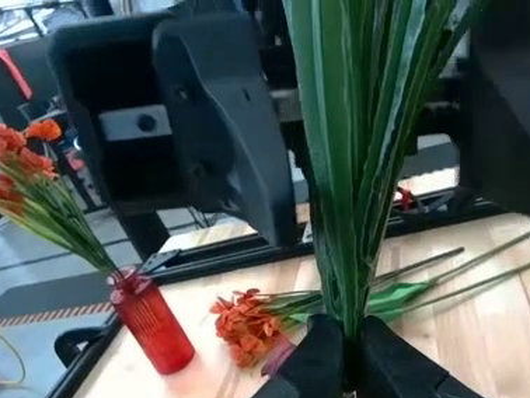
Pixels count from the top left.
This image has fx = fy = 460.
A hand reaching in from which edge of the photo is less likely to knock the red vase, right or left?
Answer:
Right.
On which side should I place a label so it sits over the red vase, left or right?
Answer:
Left.
